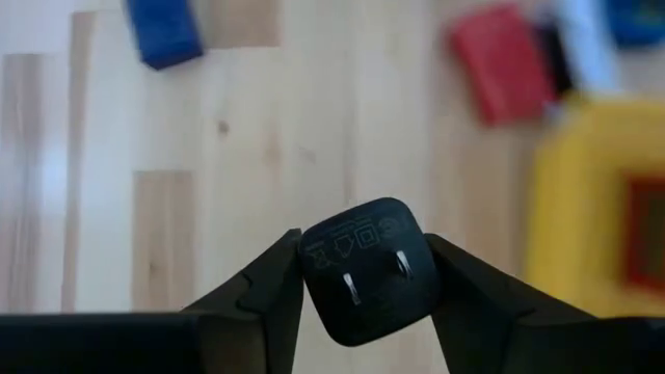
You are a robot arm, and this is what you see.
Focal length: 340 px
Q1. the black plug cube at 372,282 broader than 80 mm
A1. no

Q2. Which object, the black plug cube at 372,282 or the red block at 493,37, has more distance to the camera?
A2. the red block

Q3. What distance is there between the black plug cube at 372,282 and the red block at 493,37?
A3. Best guess: 6.2 in.

